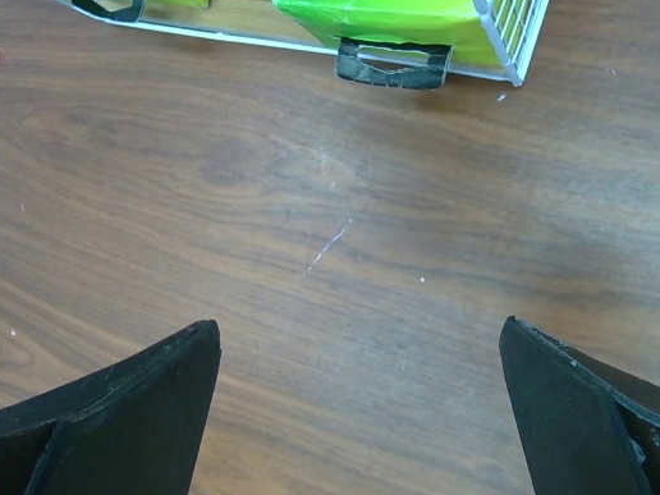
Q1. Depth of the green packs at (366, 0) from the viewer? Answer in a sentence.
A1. The range from the camera to the green packs at (366, 0) is 8 in.

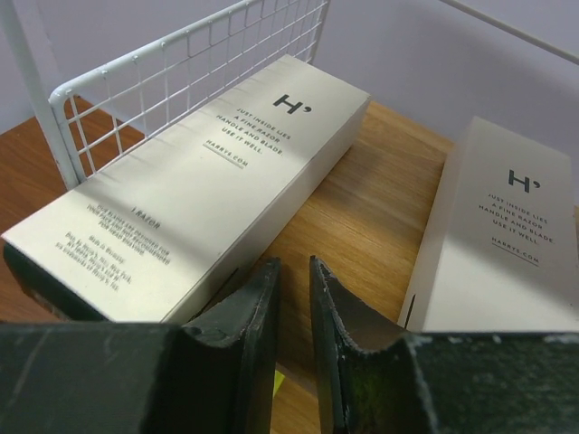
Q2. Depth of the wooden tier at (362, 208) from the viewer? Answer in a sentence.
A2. The range from the camera to the wooden tier at (362, 208) is 7 in.

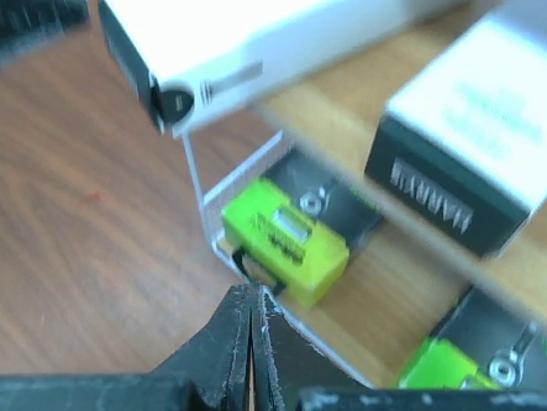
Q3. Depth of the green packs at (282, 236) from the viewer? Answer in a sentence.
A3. The range from the camera to the green packs at (282, 236) is 15 in.

